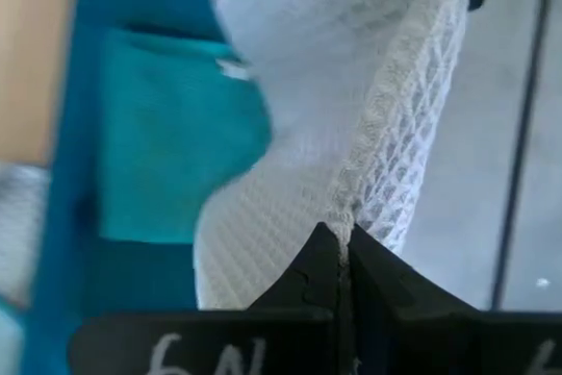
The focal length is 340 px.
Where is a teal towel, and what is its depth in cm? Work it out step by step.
Position in the image: (186, 129)
Edge pixels: (181, 242), (188, 40)
Apparent span = √((188 − 181)² + (242 − 40)²) = 202 px
True span ≈ 14.8 cm
Distance = focal length × true span / apparent span = 340 × 14.8 / 202 = 24.9 cm
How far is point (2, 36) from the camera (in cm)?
22.6
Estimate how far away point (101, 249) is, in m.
0.245
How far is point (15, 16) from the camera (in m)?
0.227
